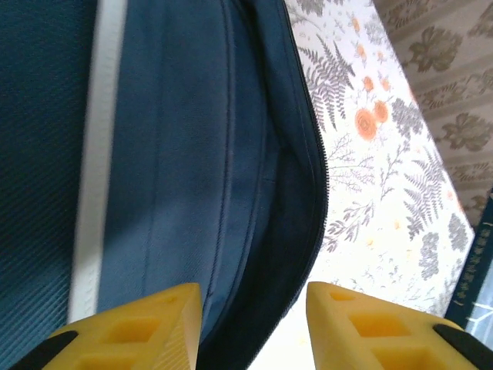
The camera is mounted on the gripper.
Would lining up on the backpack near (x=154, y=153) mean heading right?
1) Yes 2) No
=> 2
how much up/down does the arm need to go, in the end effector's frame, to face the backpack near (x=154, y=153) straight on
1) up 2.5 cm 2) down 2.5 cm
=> 1
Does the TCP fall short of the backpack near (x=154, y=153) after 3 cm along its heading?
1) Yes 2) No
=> 1
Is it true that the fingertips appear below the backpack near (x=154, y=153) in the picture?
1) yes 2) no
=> 1
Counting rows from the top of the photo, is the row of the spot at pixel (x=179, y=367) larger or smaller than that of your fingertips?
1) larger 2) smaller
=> 1
